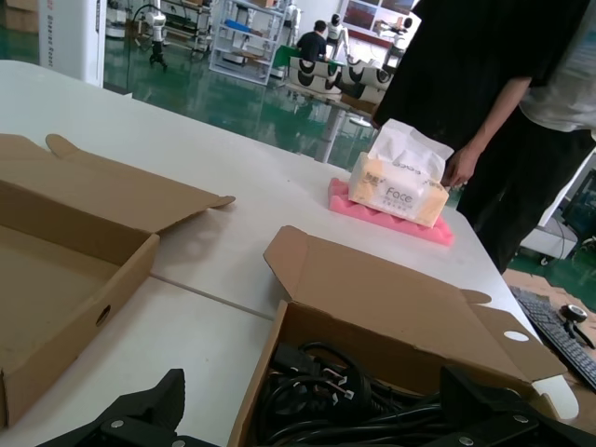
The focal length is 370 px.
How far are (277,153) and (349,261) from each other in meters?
0.46

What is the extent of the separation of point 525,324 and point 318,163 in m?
0.56

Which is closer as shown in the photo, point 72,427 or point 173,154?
point 72,427

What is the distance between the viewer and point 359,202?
2.093ft

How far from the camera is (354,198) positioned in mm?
638

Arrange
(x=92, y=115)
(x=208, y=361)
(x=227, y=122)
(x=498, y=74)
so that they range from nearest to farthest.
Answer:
(x=208, y=361) → (x=92, y=115) → (x=498, y=74) → (x=227, y=122)

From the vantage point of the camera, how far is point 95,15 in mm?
2403

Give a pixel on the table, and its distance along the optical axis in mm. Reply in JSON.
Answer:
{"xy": [289, 200], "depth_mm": 650}

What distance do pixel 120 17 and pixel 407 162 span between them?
6498mm

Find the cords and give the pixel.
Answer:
[317, 410]

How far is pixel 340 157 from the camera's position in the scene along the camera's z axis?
418.9 centimetres

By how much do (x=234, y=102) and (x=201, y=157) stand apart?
4542 millimetres

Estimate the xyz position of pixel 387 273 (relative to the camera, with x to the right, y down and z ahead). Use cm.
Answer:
(11.4, 6.2, 47.4)

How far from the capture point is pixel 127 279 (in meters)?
0.32

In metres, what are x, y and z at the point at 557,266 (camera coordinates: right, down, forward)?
(1.757, 0.281, 2.463)

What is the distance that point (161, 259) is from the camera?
0.41 m

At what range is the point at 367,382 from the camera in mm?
288

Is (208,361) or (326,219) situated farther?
(326,219)

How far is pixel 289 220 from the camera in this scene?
1.914 feet
